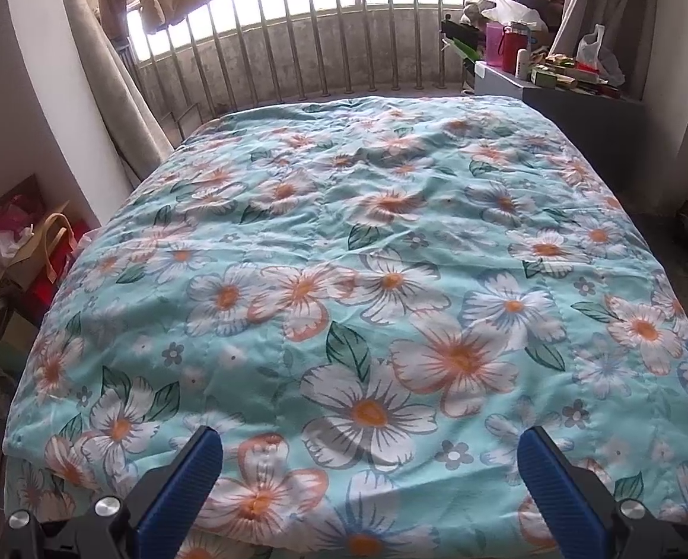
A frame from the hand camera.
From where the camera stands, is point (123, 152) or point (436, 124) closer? Point (436, 124) is the nearer one.
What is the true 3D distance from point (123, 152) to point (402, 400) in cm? I get 147.5 centimeters.
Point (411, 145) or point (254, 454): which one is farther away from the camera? point (411, 145)
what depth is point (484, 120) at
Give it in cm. The depth is 41.1 centimeters.
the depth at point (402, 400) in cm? Roughly 17.7 centimeters from the viewpoint.
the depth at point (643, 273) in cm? The depth is 22.5 centimeters.
